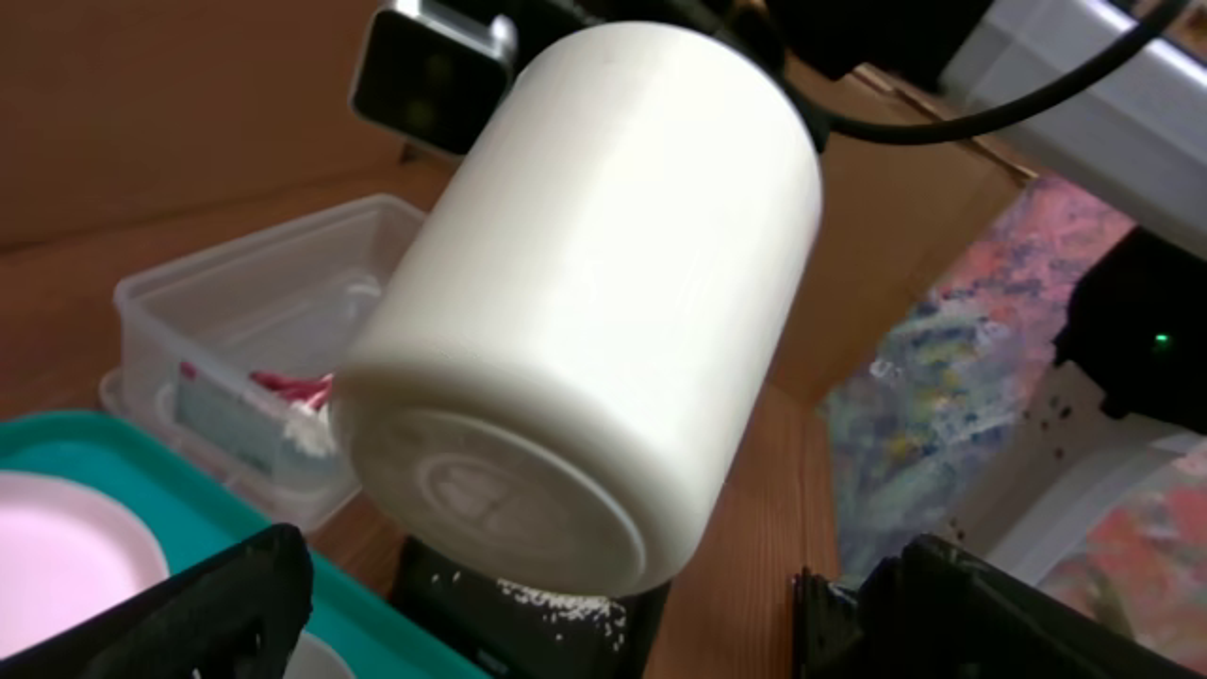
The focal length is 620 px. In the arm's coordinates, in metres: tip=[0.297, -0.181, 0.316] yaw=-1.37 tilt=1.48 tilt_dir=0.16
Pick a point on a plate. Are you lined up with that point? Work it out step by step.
Plate: pixel (82, 559)
Going straight down, the gripper lands at: (598, 557)
Gap right in the image ~ -0.168 m
Gap up in the image ~ 0.160 m
Image right, in the arm's axes = (cos(yaw), sin(yaw)) = (cos(-1.37), sin(-1.37)) = (0.199, -0.980)
Image up, in the arm's axes = (-sin(yaw), cos(yaw)) = (0.980, 0.199)
Move = gap right * image right + gap up * image up = -0.168 * (0.199, -0.980) + 0.160 * (0.980, 0.199) = (0.123, 0.196) m
Target = tip + move = (0.297, -0.181) + (0.123, 0.196) = (0.420, 0.015) m
Length of the move = sqrt(0.123**2 + 0.196**2) = 0.231 m
Lined up (within 0.02 m)? 0.231 >= 0.02, so no
